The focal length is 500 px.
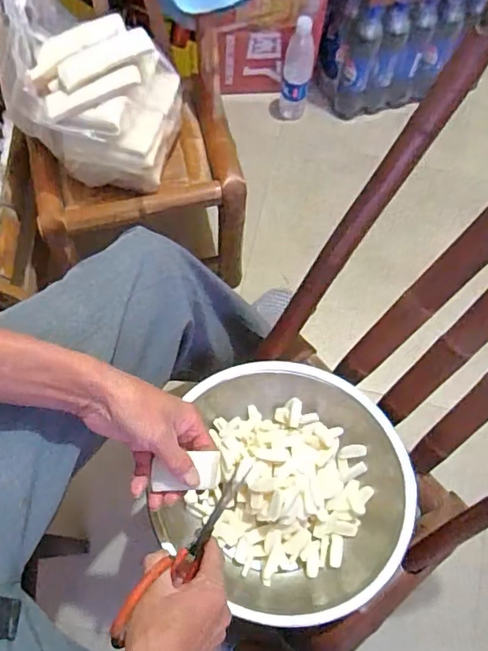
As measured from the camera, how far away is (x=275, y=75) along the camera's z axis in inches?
53.80

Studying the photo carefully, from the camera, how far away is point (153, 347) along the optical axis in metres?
0.554

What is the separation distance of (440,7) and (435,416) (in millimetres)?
926

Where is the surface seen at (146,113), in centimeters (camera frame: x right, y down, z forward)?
(-15.7, -30.7, 88.5)

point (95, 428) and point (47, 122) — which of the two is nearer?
point (95, 428)

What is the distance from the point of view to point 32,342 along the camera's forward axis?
42.2cm

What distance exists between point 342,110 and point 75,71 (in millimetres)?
706

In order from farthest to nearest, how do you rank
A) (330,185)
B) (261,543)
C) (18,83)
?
1. (330,185)
2. (18,83)
3. (261,543)

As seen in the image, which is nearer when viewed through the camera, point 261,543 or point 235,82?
point 261,543

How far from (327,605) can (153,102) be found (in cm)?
78.8

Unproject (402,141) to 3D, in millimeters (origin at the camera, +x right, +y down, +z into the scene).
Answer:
(156, -169, 573)

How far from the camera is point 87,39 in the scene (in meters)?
0.867

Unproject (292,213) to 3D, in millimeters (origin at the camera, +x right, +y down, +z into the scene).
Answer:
(106, -227, 1256)

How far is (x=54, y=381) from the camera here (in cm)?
42.7

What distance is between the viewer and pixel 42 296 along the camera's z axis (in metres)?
0.534

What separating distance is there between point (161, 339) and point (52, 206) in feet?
1.536

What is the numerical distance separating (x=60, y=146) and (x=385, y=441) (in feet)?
2.271

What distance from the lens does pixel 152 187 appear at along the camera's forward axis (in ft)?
3.045

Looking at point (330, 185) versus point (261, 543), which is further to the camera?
point (330, 185)

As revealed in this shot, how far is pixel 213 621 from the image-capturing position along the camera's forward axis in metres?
0.375

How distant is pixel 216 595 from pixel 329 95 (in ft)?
4.039

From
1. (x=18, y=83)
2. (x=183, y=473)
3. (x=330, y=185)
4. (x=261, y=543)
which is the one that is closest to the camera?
(x=183, y=473)

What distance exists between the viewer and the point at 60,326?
20.36 inches
